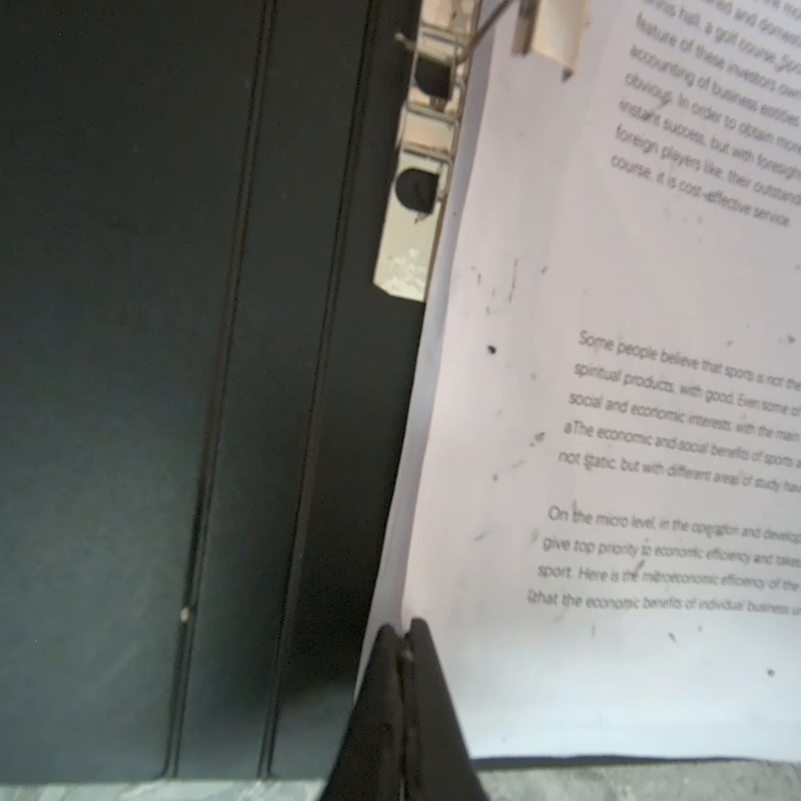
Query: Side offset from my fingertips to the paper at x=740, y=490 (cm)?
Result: 9.2 cm to the right.
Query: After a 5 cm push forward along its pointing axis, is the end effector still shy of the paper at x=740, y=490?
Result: Nope.
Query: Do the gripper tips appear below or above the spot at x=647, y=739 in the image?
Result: Above.
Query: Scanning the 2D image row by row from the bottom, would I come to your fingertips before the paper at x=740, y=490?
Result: Yep.
